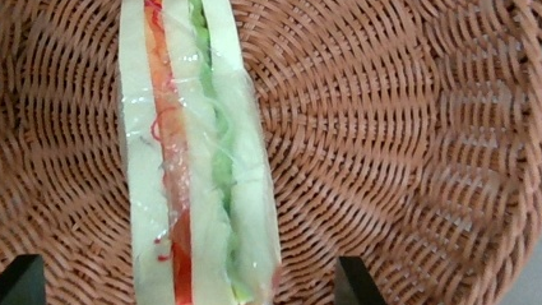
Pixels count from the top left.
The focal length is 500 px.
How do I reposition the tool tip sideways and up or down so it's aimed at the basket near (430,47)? Right by 0.110 m; up by 0.066 m
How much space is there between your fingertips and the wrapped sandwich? 0.024 m
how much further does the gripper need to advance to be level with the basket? 0.089 m
